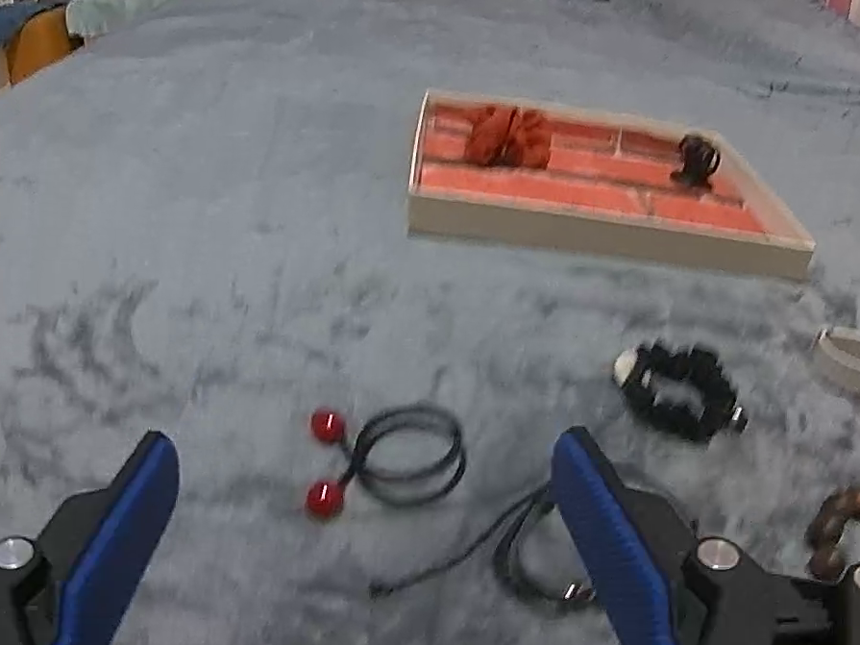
what's the camera-frame offset from the grey plush bed cover at x=165, y=235 to the orange scrunchie at x=506, y=135 (left/right, up/down, forward/back)?
=> 10.6 inches right; 3.7 inches up; 3.6 inches forward
Is the orange scrunchie over 0.9 inches wide?
=> yep
Keeping the grey plush bed cover at x=165, y=235 where it is, which way must the brick-patterned tray at x=608, y=195 be moved to reach it, right or left?
=> left
